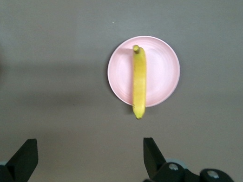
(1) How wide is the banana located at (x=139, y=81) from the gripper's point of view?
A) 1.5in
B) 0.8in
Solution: A
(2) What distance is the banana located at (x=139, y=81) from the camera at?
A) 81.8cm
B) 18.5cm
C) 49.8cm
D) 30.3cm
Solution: C
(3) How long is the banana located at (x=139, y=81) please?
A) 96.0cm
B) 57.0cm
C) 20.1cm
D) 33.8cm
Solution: C
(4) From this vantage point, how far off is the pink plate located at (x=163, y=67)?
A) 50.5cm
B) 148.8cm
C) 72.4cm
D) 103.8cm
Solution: A
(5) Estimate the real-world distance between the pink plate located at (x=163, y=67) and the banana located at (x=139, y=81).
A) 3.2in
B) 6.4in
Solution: A
